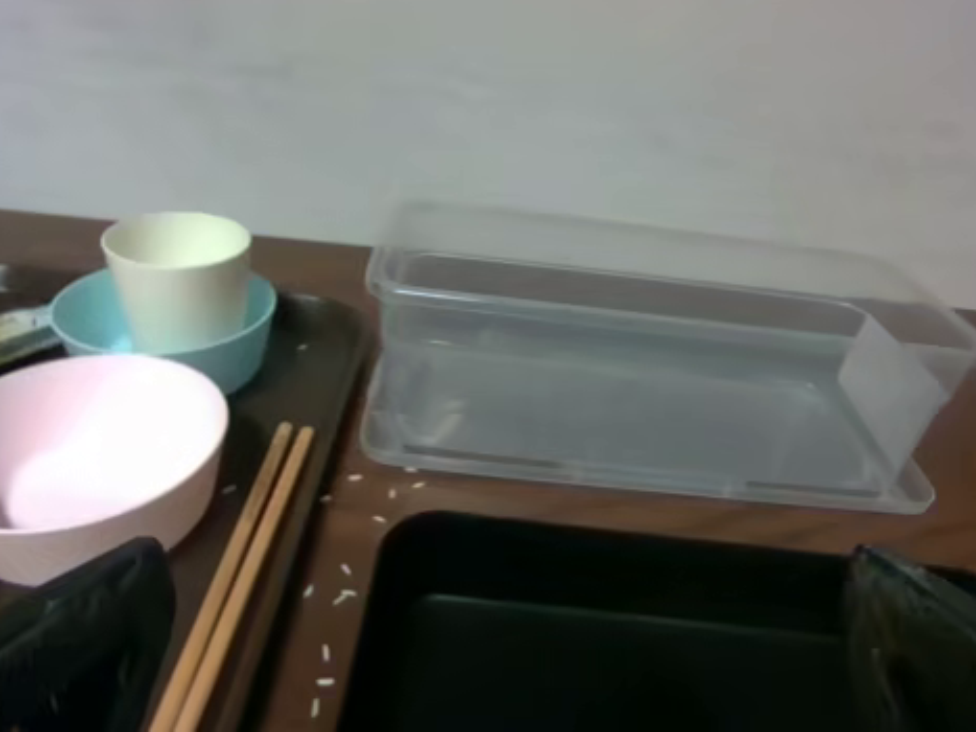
Comparing the white bowl at (65, 463) with the light blue bowl at (88, 310), the fingertips are nearer to the white bowl.
The distance separating the dark brown serving tray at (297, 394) from the fingertips is 32.9 cm.
